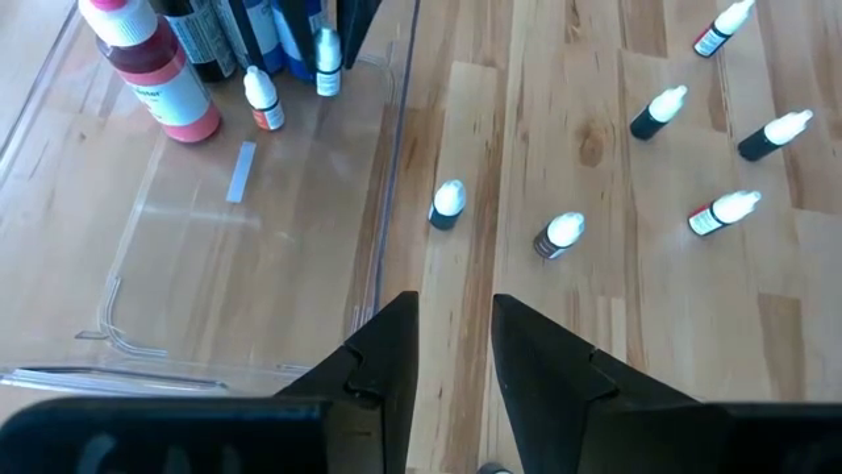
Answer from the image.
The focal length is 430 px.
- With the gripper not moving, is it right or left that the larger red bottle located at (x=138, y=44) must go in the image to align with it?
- right
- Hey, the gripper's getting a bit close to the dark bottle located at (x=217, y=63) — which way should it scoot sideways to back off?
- right
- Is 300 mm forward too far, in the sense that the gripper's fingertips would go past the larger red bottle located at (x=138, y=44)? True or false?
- true
